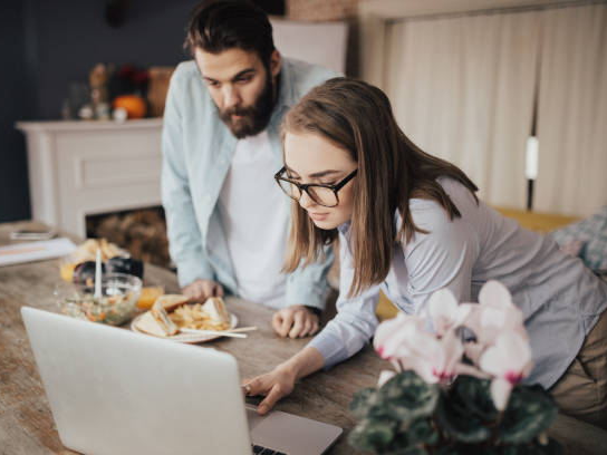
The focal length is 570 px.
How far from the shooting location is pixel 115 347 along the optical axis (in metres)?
0.83

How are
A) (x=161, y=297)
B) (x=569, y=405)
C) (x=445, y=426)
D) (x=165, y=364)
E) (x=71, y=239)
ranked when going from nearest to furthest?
(x=445, y=426), (x=165, y=364), (x=569, y=405), (x=161, y=297), (x=71, y=239)

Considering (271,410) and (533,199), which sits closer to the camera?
(271,410)

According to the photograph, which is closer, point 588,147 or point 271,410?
point 271,410

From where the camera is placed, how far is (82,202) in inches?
174

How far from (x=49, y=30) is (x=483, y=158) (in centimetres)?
349

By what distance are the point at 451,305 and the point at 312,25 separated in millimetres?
4049

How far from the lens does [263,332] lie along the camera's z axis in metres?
1.52

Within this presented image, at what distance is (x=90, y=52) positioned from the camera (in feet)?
14.9

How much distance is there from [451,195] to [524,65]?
350 cm

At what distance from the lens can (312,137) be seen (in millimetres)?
1093

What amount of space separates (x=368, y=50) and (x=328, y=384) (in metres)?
4.03

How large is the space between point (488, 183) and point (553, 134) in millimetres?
632

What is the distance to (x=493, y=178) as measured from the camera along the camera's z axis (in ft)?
14.9

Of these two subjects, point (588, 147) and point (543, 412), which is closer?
point (543, 412)

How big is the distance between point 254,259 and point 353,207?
828 mm

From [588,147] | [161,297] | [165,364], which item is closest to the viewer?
[165,364]

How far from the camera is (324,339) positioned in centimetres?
131

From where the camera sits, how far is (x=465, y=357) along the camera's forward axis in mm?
768

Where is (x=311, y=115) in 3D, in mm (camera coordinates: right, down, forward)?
(16, -217, 1104)

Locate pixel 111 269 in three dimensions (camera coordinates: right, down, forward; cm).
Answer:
(-59, 13, 175)

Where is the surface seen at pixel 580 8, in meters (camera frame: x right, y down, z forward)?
(1.85, -1.47, 3.85)

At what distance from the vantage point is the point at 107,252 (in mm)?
1953
